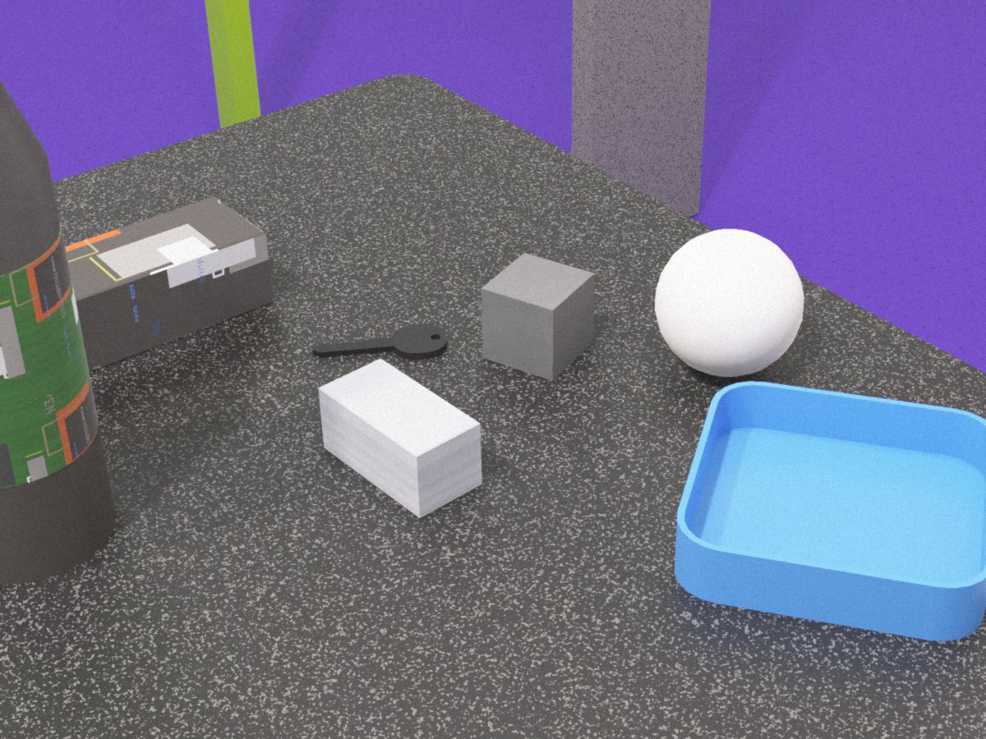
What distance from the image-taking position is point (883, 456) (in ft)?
1.922

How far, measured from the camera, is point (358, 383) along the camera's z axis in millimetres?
588

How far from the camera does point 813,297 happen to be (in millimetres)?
684

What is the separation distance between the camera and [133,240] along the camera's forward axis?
667 mm

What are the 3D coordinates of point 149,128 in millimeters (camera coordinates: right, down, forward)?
(-476, -335, 2257)

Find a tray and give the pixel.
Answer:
(838, 511)

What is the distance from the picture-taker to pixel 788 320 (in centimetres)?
60.8

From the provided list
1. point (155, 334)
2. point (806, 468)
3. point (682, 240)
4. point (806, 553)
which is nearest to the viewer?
point (806, 553)

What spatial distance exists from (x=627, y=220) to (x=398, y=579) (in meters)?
0.263

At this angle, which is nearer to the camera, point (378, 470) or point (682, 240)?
point (378, 470)

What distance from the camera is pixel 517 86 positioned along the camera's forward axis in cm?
235.1

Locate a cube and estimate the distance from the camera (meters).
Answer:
[537,315], 0.624 meters

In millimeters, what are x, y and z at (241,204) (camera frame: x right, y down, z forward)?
(-118, -78, 765)

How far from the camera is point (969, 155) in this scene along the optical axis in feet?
7.012

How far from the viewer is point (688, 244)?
2.040ft

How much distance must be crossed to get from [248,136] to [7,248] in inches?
13.98

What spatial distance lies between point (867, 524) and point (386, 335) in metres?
0.215

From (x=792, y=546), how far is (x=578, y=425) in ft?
0.335
